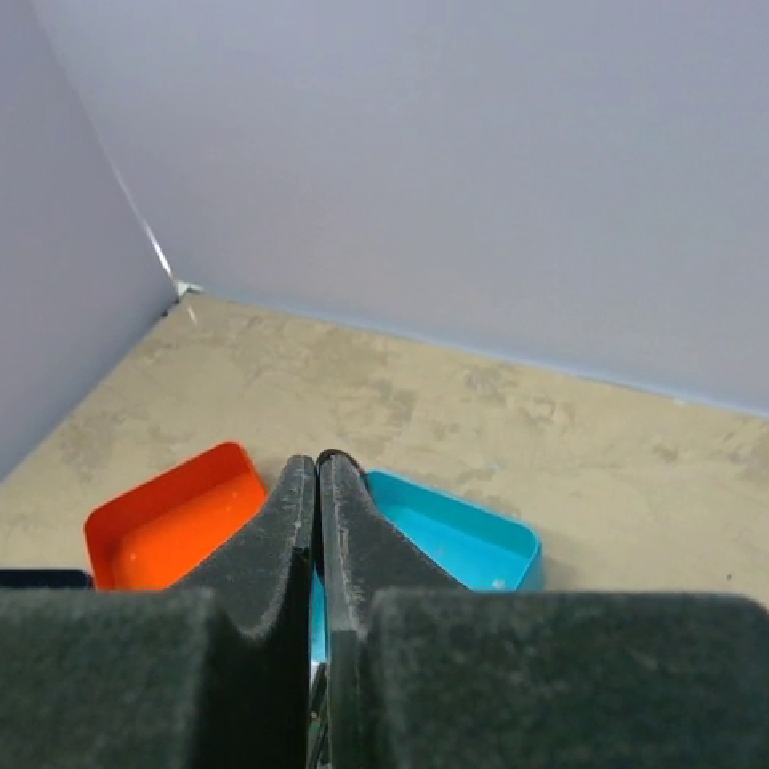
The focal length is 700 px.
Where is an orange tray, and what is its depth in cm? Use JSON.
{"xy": [164, 524], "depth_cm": 75.9}
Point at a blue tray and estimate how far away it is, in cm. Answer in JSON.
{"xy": [484, 548], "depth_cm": 63.3}
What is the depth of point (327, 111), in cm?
68.8
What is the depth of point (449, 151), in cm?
64.3
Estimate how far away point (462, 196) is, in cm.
67.4
